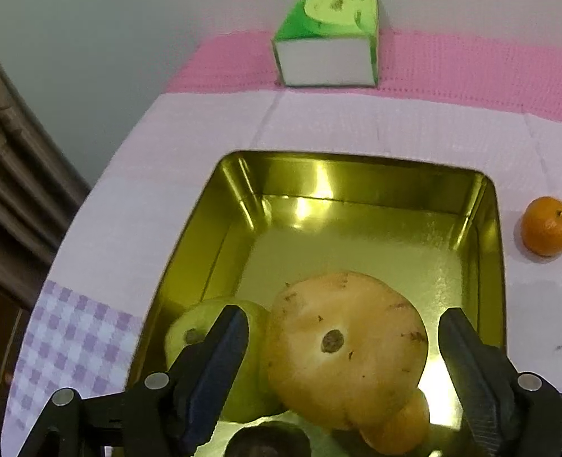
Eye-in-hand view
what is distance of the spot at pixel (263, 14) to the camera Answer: 40.3 cm
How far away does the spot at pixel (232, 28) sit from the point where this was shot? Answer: 43.2 cm
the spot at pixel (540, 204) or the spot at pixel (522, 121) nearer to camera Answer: the spot at pixel (540, 204)
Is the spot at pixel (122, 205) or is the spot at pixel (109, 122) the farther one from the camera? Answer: the spot at pixel (109, 122)
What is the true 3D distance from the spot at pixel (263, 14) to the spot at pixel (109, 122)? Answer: 47.5 cm
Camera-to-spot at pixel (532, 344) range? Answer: 15.8 cm
